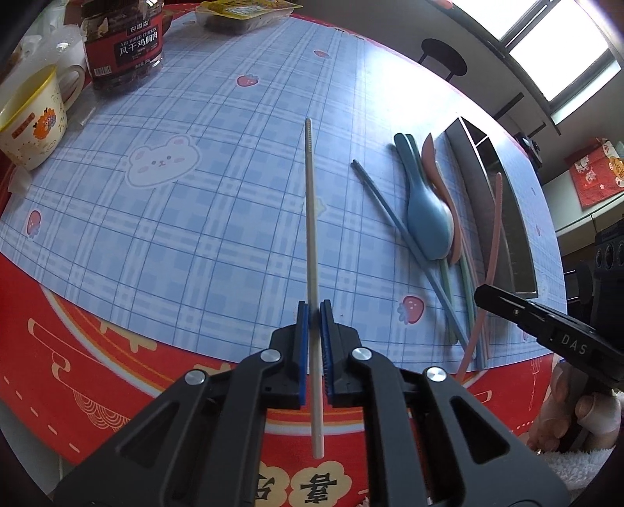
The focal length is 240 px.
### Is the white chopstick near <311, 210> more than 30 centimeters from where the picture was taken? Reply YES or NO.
NO.

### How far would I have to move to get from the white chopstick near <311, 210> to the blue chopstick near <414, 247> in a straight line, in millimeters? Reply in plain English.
As the crow flies, the white chopstick near <311, 210> to the blue chopstick near <414, 247> is 113 millimeters.

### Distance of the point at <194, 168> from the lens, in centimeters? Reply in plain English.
Along the camera's viewing axis, the point at <194, 168> is 17 centimeters out.

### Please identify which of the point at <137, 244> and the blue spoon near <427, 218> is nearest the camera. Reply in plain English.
Of the point at <137, 244> and the blue spoon near <427, 218>, nearest the camera position is the point at <137, 244>.

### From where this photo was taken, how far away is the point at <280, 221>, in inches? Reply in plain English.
Measured from the camera, the point at <280, 221> is 7 inches away.

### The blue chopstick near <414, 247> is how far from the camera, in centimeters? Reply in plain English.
The blue chopstick near <414, 247> sits 20 centimeters from the camera.

